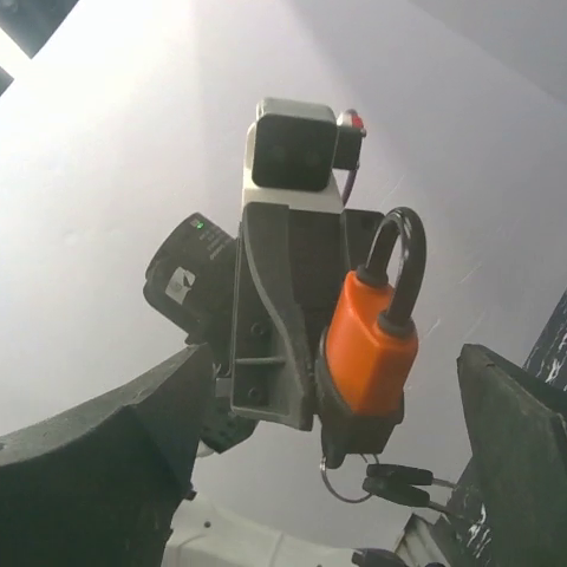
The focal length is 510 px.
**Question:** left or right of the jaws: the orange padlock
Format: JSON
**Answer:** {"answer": "right"}

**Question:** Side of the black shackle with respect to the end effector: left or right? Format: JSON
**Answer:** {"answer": "right"}

